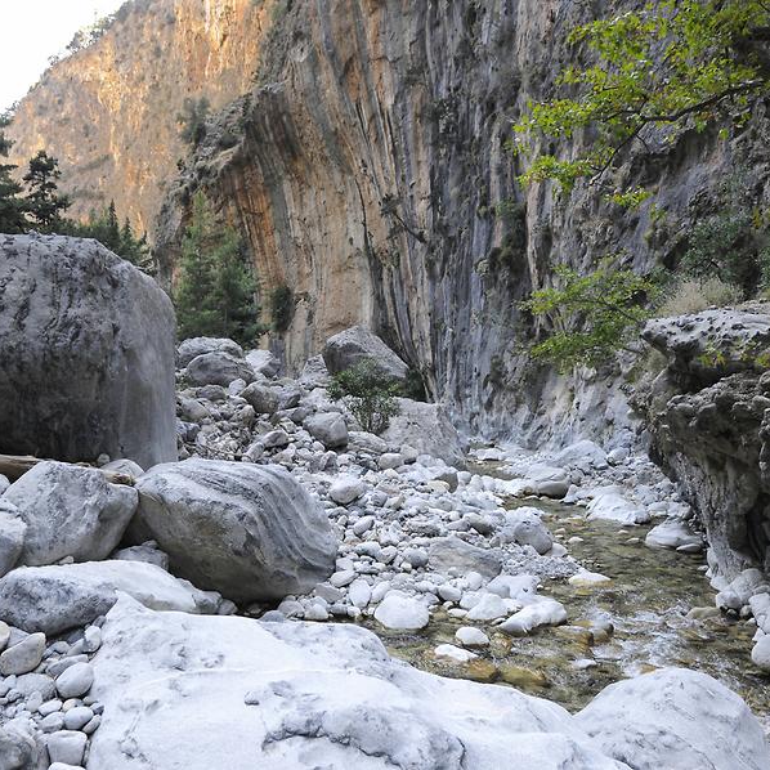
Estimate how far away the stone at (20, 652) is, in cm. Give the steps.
Opposite edges: (0, 669), (46, 639)
Physical size ≈ 25.2 cm
Apparent size = √((46 − 0)² + (669 − 639)²) = 55 px
Focal length ≈ 630 px
Depth = focal length × physical size ÷ apparent size = 630 × 25.2 ÷ 55 = 288.7 cm
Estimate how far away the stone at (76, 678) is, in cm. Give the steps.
Opposite edges: (55, 680), (93, 680)
Physical size ≈ 16.4 cm
Apparent size = 93 − 55 = 38 px
Depth = focal length × physical size ÷ apparent size = 630 × 16.4 ÷ 38 = 271.9 cm
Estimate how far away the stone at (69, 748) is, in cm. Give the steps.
Opposite edges: (45, 743), (88, 743)
Physical size ≈ 15.8 cm
Apparent size = 88 − 45 = 43 px
Depth = focal length × physical size ÷ apparent size = 630 × 15.8 ÷ 43 = 231.5 cm
